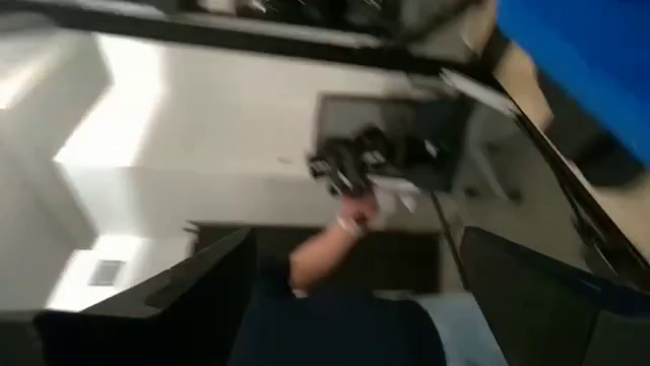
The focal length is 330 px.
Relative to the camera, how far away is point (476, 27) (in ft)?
2.22

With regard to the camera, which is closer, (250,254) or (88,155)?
(250,254)

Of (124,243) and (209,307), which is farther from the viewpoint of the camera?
(124,243)

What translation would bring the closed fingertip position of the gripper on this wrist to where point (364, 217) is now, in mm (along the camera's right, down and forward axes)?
(66, 59, 644)

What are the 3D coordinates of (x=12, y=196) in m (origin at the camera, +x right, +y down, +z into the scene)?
(-2.308, 0.098, 2.362)

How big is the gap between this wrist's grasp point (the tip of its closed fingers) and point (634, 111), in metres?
0.24

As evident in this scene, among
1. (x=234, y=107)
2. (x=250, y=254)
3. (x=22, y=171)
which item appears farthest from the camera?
(x=234, y=107)

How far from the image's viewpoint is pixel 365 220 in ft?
2.49

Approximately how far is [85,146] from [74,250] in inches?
41.30

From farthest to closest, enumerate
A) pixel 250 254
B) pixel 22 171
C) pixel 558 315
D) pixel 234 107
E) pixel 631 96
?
pixel 234 107
pixel 22 171
pixel 631 96
pixel 250 254
pixel 558 315

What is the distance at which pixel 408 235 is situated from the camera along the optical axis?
8.257ft

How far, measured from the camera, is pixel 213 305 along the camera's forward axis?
7.5 cm

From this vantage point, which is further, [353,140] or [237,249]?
[353,140]

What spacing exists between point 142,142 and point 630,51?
3.35 meters

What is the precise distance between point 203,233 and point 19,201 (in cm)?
151.8

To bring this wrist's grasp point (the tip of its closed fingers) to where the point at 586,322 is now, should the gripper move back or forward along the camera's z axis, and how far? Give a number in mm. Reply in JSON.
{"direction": "back", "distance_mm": 49}

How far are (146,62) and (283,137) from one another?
142.9 centimetres

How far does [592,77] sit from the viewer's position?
25.6 centimetres

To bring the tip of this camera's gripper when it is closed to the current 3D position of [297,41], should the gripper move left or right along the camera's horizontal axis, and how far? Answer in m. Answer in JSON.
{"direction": "left", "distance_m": 0.072}

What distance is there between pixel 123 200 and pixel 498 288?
11.691 feet

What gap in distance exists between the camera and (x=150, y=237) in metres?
3.38

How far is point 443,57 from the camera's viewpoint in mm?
652

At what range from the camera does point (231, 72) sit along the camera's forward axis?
311.7 cm

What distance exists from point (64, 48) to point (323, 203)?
2535 mm

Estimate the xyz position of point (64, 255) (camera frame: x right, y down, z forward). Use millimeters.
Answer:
(-2430, 661, 2968)

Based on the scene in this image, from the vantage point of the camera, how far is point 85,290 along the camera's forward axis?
295.7 cm

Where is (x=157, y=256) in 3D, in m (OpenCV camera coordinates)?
(-1.742, 0.740, 3.296)
